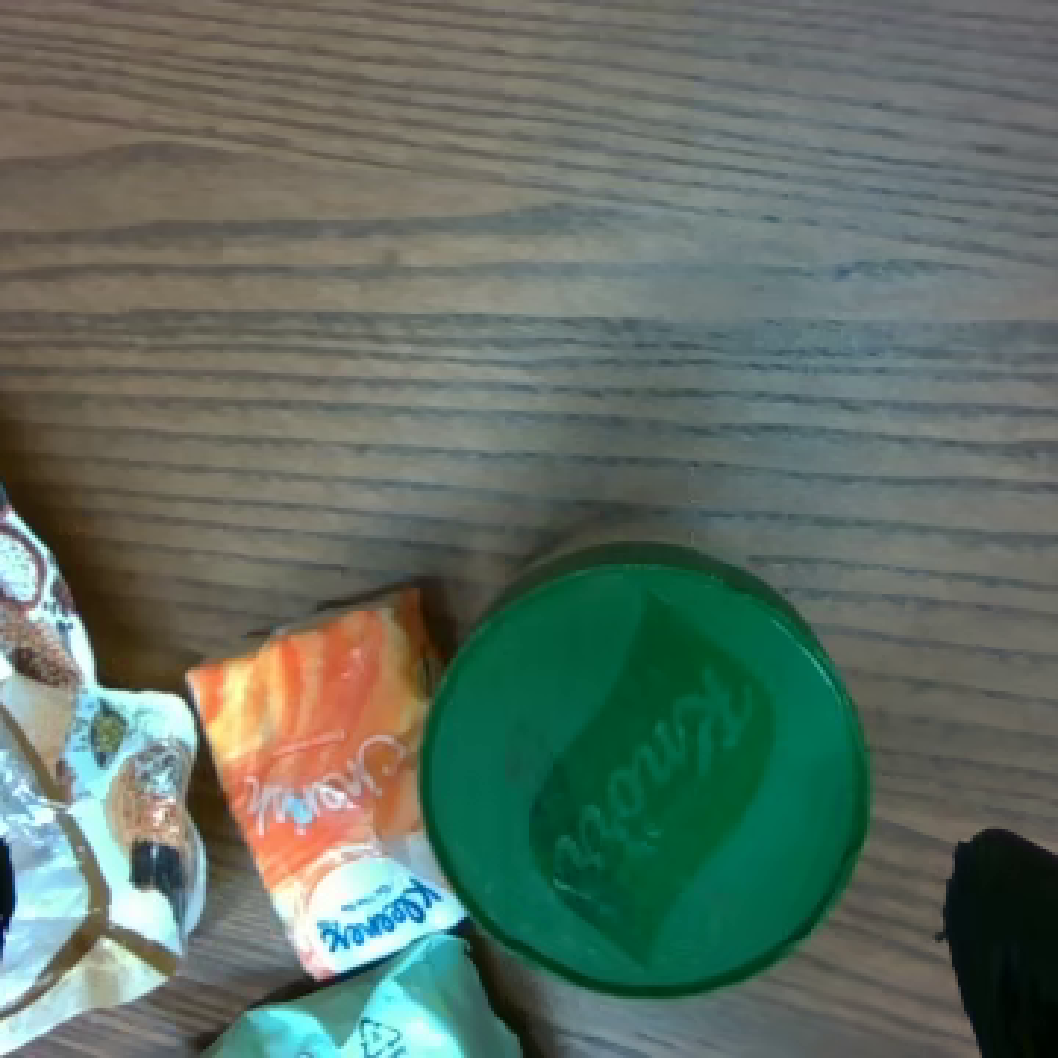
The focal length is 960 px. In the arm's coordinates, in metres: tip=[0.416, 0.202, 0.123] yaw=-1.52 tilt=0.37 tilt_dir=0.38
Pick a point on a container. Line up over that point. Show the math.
Container: pixel (645, 768)
Where the gripper would land: (535, 741)
Gap right in the picture ≈ 0.016 m
Gap up in the picture ≈ -0.004 m
Picture right, in the arm's axes = (cos(yaw), sin(yaw)) = (cos(-1.52), sin(-1.52)) = (0.051, -0.999)
Picture up, in the arm's axes = (-sin(yaw), cos(yaw)) = (0.999, 0.051)
Move = gap right * picture right + gap up * picture up = 0.016 * (0.051, -0.999) + (-0.004) * (0.999, 0.051) = (-0.003, -0.016) m
Target = tip + move = (0.416, 0.202) + (-0.003, -0.016) = (0.413, 0.186) m
Length of the move = sqrt((-0.003)^2 + (-0.016)^2) = 0.016 m
Already lined up (within 0.02 m)? 0.016 < 0.02, so yes
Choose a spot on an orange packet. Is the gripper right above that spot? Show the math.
Orange packet: pixel (324, 771)
Where the gripper would land: (535, 741)
Gap right in the picture ≈ -0.048 m
Gap up in the picture ≈ -0.026 m
Picture right, in the arm's axes = (cos(yaw), sin(yaw)) = (cos(-1.52), sin(-1.52)) = (0.051, -0.999)
Picture up, in the arm's axes = (-sin(yaw), cos(yaw)) = (0.999, 0.051)
Move = gap right * picture right + gap up * picture up = -0.048 * (0.051, -0.999) + (-0.026) * (0.999, 0.051) = (-0.028, 0.047) m
Target = tip + move = (0.416, 0.202) + (-0.028, 0.047) = (0.388, 0.249) m
Length of the move = sqrt((-0.028)^2 + 0.047^2) = 0.055 m
Lined up (within 0.02 m)? 0.055 >= 0.02, so no
